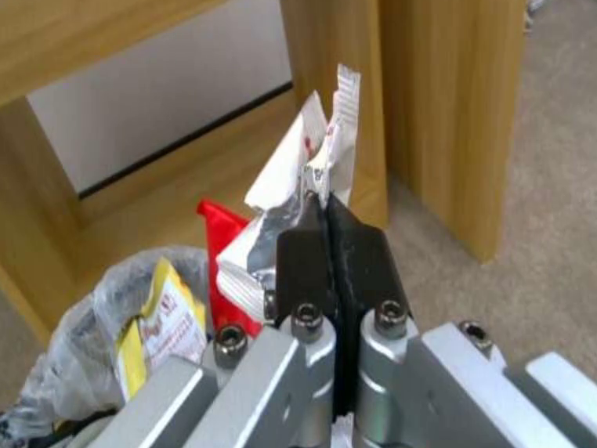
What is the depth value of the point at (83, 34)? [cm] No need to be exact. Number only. 42
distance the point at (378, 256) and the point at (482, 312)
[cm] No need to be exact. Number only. 59
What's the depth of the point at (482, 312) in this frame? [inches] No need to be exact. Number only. 25
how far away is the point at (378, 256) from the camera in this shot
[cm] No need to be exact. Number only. 12
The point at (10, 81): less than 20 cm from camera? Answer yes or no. No.
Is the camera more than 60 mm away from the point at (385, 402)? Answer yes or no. Yes.
